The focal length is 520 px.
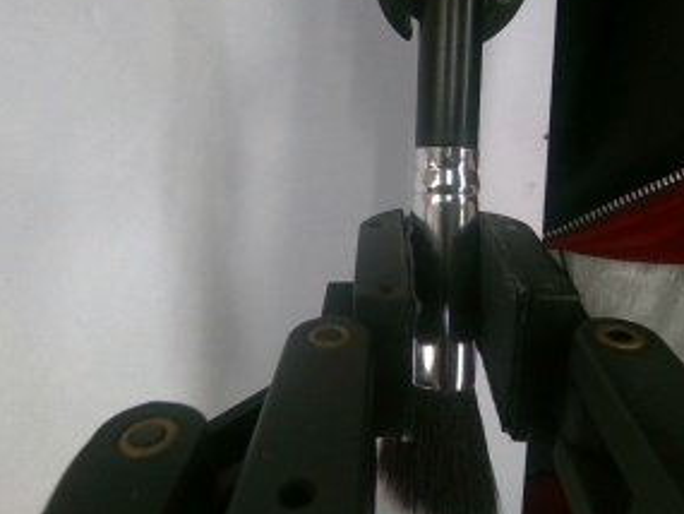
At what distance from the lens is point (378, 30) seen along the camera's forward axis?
16.4 centimetres

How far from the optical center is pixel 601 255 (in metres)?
0.228

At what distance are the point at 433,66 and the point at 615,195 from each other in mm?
162

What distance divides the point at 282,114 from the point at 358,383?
11.3cm

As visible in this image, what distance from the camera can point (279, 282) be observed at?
0.533 ft

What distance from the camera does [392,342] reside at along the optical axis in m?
0.074

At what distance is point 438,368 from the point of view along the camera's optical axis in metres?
0.090

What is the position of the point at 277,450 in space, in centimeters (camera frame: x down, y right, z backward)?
(2.0, -0.7, -5.4)

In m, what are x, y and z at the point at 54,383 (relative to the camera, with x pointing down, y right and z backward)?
(0.033, -0.076, -0.145)

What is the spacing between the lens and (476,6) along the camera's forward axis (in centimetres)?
7.8

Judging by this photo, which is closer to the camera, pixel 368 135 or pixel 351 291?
pixel 351 291

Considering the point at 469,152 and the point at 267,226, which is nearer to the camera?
the point at 469,152

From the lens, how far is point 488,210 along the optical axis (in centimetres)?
18.4

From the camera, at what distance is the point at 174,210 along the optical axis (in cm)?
15.1

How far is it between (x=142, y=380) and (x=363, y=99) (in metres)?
0.106

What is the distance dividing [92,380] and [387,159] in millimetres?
108

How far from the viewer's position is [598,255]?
0.228 meters

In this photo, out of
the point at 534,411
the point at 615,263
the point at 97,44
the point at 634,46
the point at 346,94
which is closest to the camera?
the point at 534,411

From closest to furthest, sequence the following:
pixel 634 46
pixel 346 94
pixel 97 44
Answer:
pixel 97 44 → pixel 346 94 → pixel 634 46

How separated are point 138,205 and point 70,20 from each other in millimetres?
49

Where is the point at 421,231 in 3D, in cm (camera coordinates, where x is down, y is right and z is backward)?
(-0.4, 1.4, -8.8)

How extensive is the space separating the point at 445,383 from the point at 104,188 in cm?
10.6

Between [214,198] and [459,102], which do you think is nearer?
[459,102]
